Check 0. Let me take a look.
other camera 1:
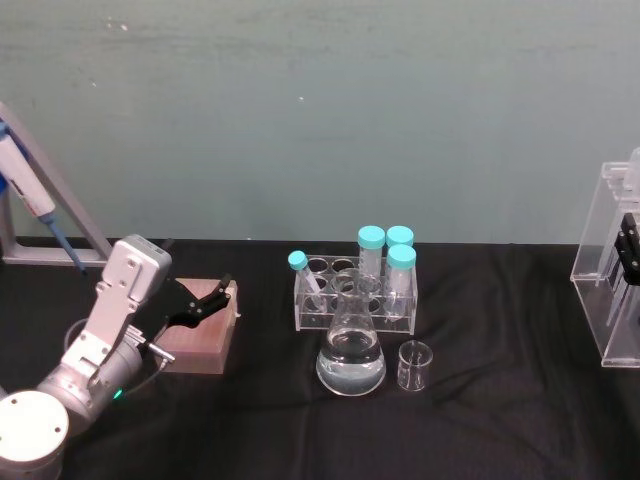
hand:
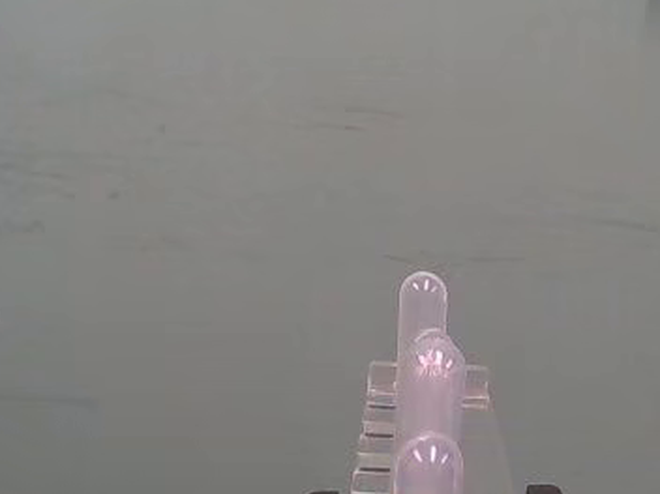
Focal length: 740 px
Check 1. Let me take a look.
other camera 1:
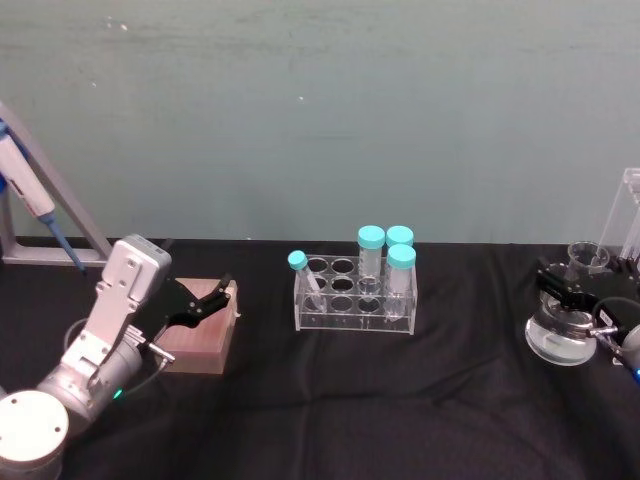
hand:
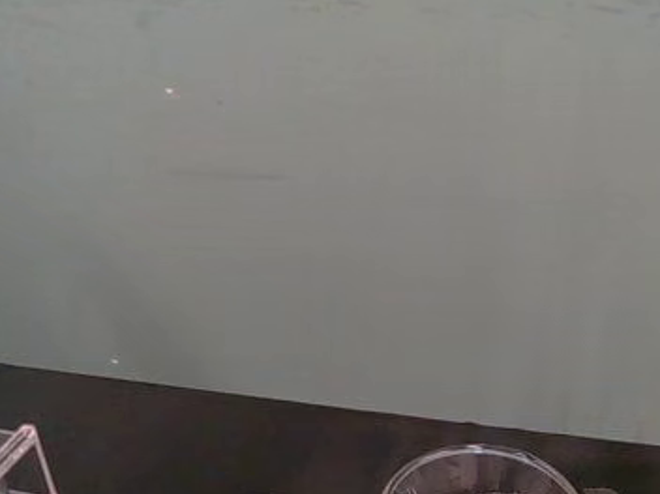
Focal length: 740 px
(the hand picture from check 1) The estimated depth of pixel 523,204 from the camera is 0.702 metres.
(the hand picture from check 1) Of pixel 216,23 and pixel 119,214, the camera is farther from pixel 119,214.
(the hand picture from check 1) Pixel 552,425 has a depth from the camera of 0.832 metres.
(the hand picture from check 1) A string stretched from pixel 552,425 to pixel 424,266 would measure 0.253 metres.
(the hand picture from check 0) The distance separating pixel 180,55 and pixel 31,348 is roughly 0.335 metres.
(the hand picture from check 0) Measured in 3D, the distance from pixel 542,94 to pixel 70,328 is 0.520 metres.
